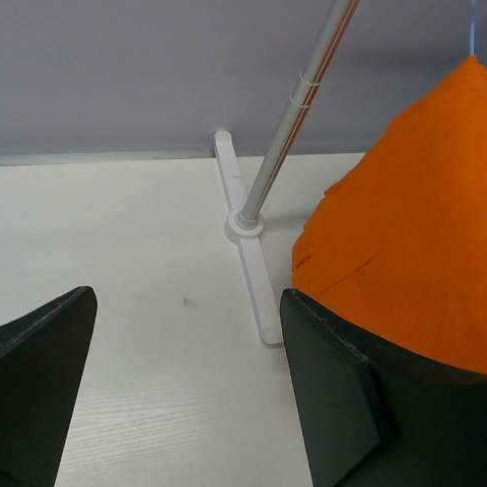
Would you say the cloth near x=413, y=249 is left or right of the gripper?
Answer: Right
How far in front of the tool tip does the cloth near x=413, y=249 sit along the tool axis, ignoring sideways offset in cm?
Answer: Approximately 11.7 cm
